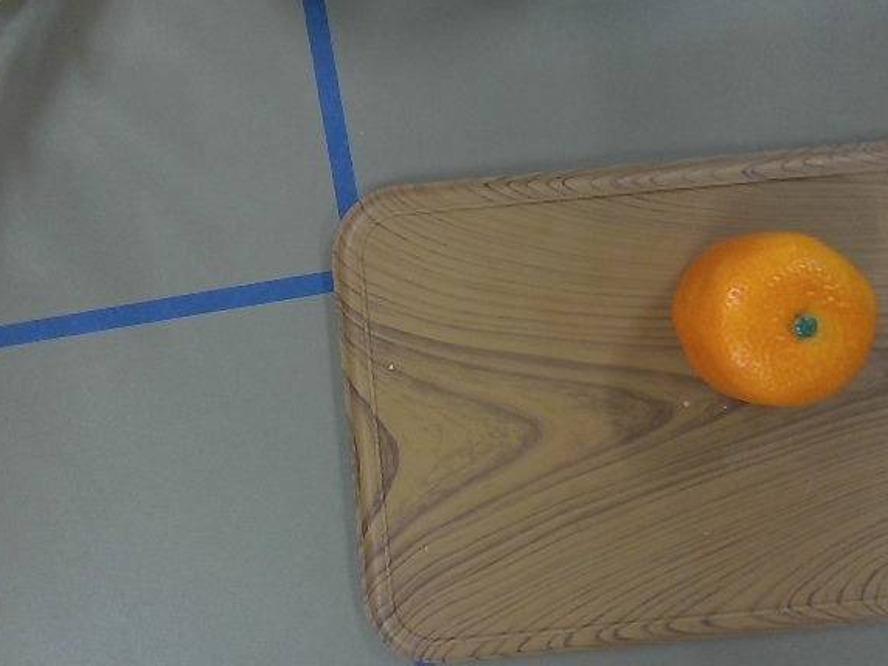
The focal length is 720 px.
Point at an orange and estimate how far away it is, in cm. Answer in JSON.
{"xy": [775, 312], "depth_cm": 27.6}
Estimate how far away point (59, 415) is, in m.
0.34
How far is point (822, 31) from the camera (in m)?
0.34
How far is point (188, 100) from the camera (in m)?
0.34
